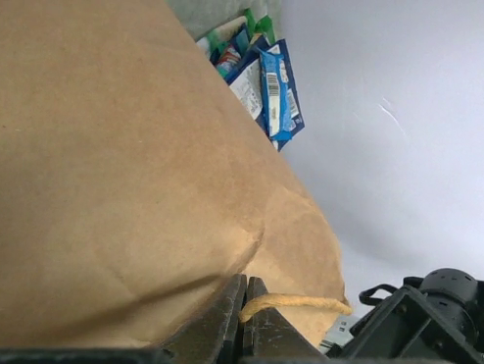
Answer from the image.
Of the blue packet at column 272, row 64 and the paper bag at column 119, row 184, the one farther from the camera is the blue packet.
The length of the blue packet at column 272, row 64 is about 11.9 centimeters.
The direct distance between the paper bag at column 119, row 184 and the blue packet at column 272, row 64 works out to 44.7 centimeters.
